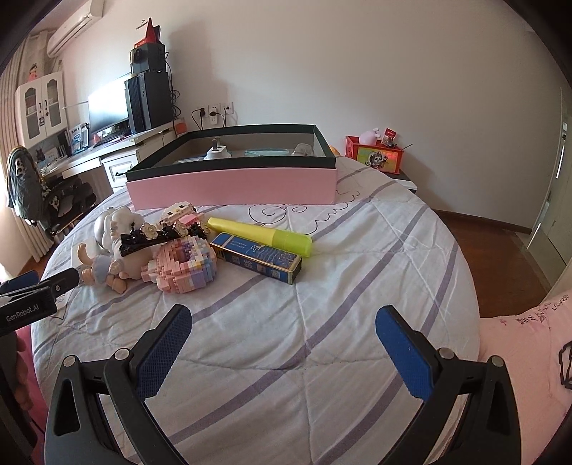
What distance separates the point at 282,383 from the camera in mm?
106

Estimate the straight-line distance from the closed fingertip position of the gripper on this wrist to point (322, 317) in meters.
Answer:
0.031

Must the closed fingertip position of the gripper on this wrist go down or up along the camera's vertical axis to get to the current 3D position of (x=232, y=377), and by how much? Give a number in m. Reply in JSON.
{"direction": "down", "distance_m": 0.040}

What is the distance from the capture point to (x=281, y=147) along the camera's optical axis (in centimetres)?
43.3

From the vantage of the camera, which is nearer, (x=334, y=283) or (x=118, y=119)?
(x=334, y=283)

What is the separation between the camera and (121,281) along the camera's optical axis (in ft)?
0.521

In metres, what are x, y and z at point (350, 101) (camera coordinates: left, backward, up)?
(-0.427, -1.119, 0.895)

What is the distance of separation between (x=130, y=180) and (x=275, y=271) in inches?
9.63

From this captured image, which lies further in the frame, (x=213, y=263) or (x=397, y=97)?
(x=397, y=97)

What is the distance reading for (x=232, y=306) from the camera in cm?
15.1

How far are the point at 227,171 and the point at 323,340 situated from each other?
0.202m

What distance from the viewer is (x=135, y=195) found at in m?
0.257

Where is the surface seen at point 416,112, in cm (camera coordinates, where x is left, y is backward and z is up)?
(-90.6, -107.5, 89.1)

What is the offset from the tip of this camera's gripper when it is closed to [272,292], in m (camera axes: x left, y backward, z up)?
(0.008, -0.032, 0.002)

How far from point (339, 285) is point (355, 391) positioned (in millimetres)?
81

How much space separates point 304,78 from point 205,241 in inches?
53.12

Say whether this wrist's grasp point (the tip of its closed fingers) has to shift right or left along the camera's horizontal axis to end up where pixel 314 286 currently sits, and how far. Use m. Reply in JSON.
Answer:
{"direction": "right", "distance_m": 0.023}

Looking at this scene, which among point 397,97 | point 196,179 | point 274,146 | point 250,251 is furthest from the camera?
point 397,97

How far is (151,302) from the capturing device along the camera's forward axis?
0.149 m

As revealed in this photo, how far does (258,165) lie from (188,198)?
102 millimetres

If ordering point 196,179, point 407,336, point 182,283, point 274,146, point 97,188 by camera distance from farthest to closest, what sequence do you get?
point 97,188, point 274,146, point 196,179, point 182,283, point 407,336

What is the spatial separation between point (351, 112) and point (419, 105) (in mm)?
507

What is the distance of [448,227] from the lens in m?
1.429

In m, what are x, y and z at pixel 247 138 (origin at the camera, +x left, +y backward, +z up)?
(0.073, -0.422, 0.224)

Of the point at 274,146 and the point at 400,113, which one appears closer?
the point at 274,146

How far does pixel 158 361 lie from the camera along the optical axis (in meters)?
0.070

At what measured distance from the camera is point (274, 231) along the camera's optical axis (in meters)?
0.183
